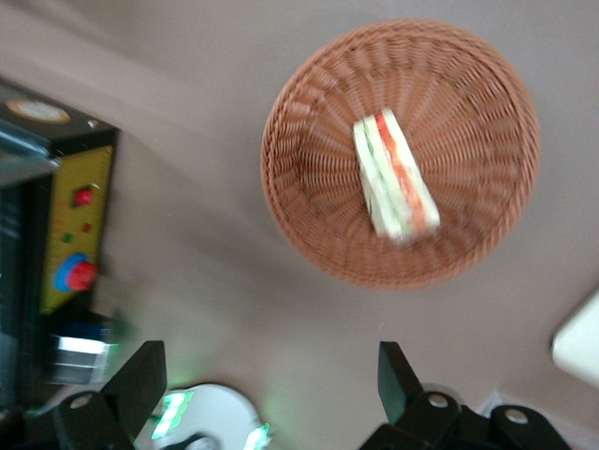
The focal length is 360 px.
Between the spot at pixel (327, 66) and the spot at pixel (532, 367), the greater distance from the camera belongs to the spot at pixel (532, 367).
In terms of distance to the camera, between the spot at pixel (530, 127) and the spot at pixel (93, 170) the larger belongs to the spot at pixel (93, 170).
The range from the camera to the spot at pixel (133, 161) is 50.6 centimetres.
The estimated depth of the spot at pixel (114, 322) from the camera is 62.8 centimetres.
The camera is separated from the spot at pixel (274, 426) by 65.6 centimetres.
